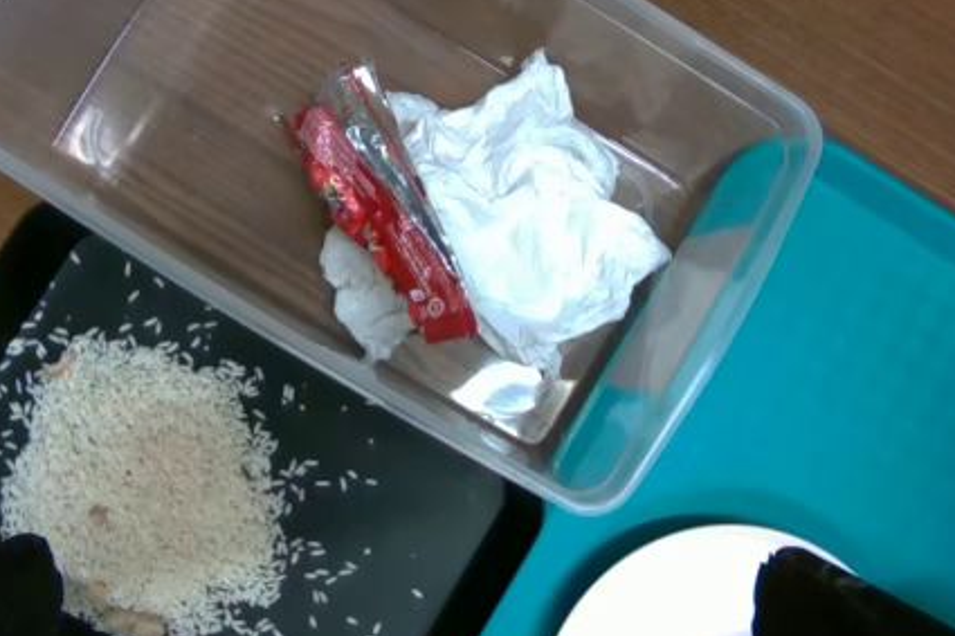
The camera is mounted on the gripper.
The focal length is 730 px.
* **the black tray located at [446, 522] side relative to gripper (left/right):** right
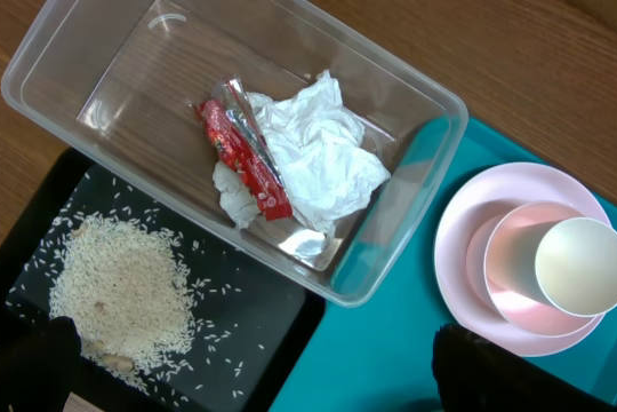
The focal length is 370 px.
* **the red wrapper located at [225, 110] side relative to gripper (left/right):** left
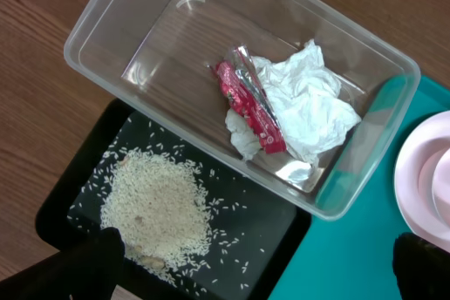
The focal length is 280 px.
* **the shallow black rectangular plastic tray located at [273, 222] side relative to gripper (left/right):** right
